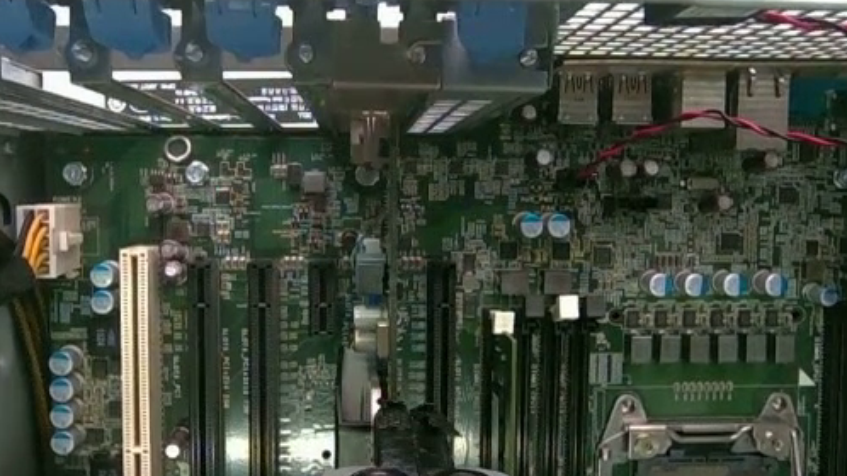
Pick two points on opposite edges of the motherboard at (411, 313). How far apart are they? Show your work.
Physical size ≈ 27.4 cm
Edge pixels: (52, 303), (826, 325)
Size in the image = sqrt((826 - 52)^2 + (325 - 303)^2) = 774 px
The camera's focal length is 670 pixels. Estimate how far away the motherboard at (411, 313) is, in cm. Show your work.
Distance = focal length * physical size / size in the image = 670 * 27.4 / 774 = 23.7 cm
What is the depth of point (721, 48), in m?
0.182
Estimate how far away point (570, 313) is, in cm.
21.9
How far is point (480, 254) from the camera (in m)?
0.235
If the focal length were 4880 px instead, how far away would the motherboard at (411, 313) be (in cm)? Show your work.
Distance = focal length * physical size / size in the image = 4880 * 27.4 / 774 = 172.8 cm
